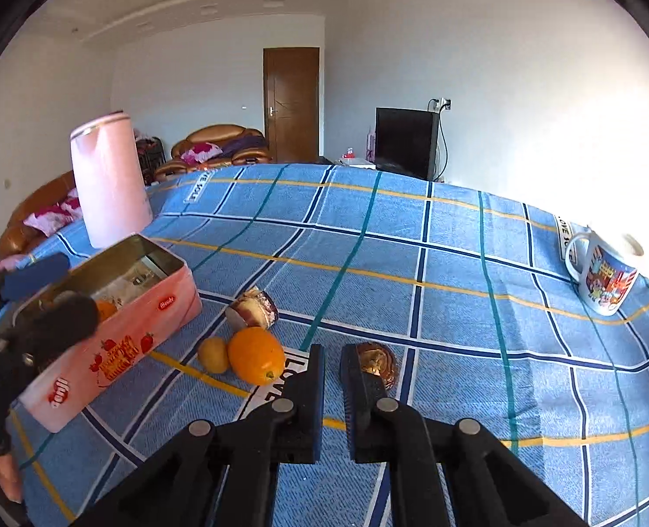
[request] please estimate depth for the point at (522, 190)
Roughly is fine.
[reply] Approximately 0.96 m.
[request] What is the distance between the camera and the point at (131, 319)? Roughly is fine.
[reply] Approximately 0.16 m.
[request] Camera distance of the point at (330, 280)? Roughly is fine.
[reply] Approximately 0.26 m.
[request] Now determine: the point at (362, 485) or the point at (381, 458), which is farther from the camera?
[reply] The point at (362, 485).
[request] Between the point at (381, 62) and the point at (156, 166), which is nearer the lens?
[reply] The point at (381, 62).
[request] How far does the point at (362, 485) sit from the point at (156, 166)? Roughly is fine.
[reply] Approximately 4.26 m.
[request] If you measured straight from the point at (381, 458) to the point at (522, 190) with a ruler, what would you get? Roughly is fine.
[reply] Approximately 1.34 m.
